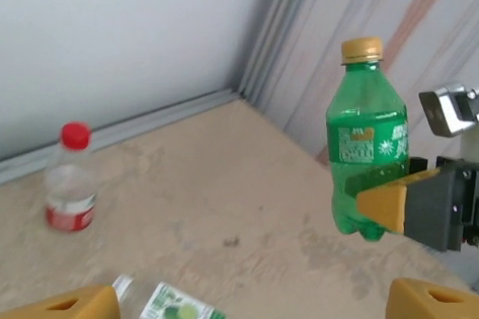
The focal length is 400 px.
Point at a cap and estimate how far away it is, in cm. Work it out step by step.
Position in the image: (364, 50)
Endpoints: (341, 52), (382, 47)
Span in the image = √((382 − 341)² + (52 − 47)²) = 41 px
Physical span ≈ 3.1 cm
Distance from the camera = focal length × physical span ÷ span in the image = 400 × 3.1 ÷ 41 = 30.2 cm
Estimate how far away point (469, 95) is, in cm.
30.2
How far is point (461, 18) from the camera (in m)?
0.665
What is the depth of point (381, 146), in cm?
29.2
